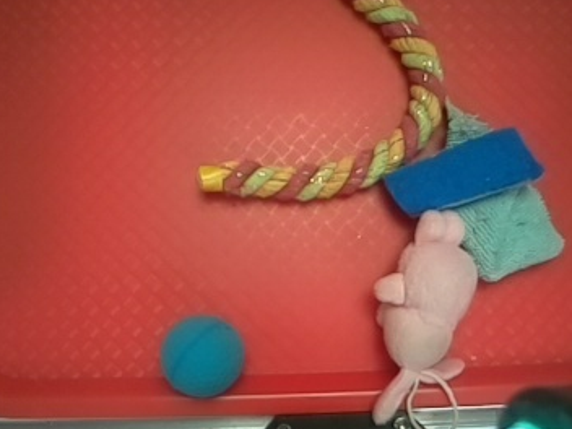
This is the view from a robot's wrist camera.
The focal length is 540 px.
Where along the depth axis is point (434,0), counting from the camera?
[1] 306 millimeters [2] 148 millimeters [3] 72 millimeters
1
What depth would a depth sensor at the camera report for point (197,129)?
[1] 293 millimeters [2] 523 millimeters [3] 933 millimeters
1
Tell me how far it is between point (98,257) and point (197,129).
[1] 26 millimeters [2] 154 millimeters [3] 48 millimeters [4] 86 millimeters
4
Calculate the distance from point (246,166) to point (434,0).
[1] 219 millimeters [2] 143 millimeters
2
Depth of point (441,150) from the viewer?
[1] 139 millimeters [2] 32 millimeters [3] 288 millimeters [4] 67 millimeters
3
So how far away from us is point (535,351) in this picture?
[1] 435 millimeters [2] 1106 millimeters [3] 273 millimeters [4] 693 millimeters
3
